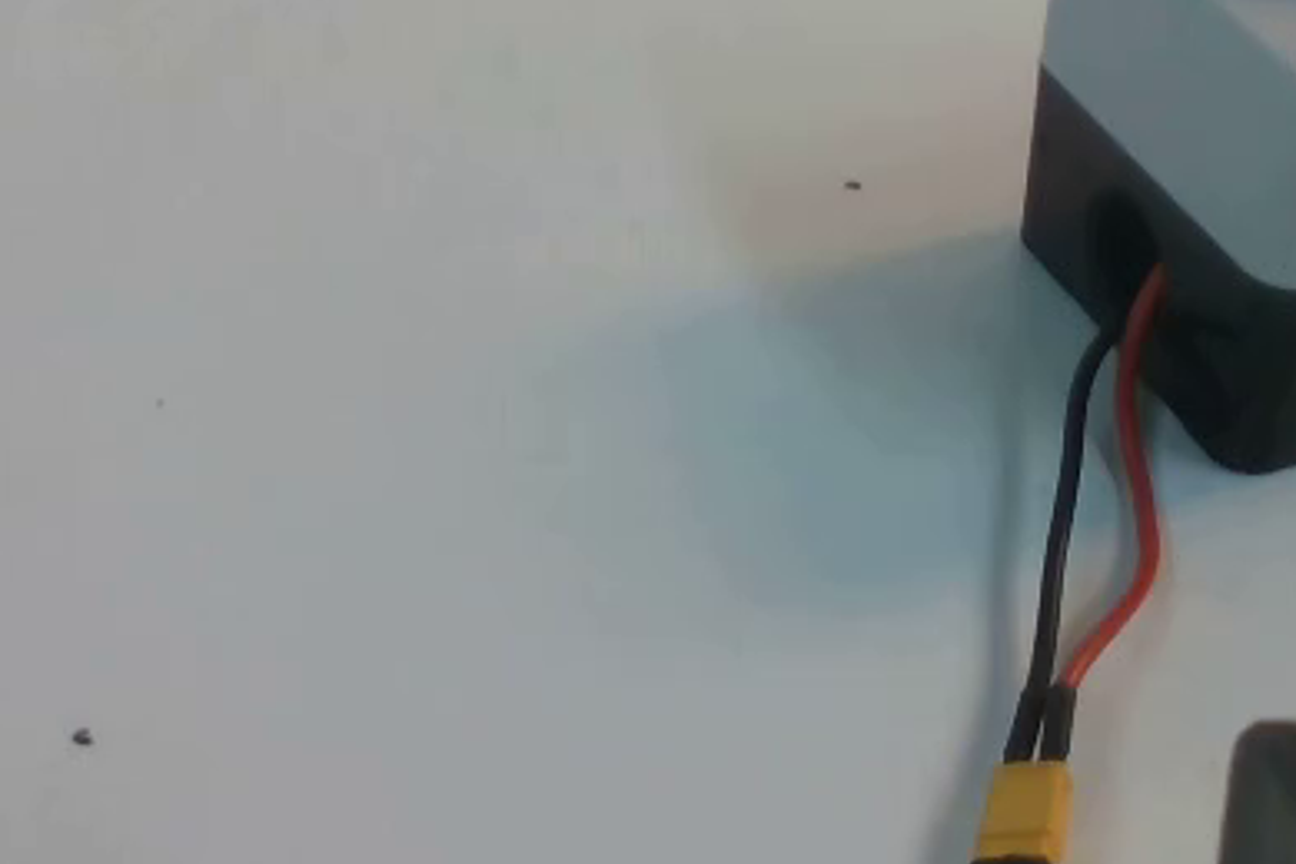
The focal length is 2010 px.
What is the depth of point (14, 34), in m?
0.43
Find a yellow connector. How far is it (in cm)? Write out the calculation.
Pixel: (1021, 809)
Opposite edges: (983, 807), (1069, 818)
Size in the image = sqrt((1069 - 983)**2 + (818 - 807)**2) = 87 px
Real size ~ 1.1 cm
Distance from the camera = focal length * real size / size in the image = 2010 * 1.1 / 87 = 25.4 cm
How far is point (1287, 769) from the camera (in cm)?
10.6
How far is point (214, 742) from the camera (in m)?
0.28
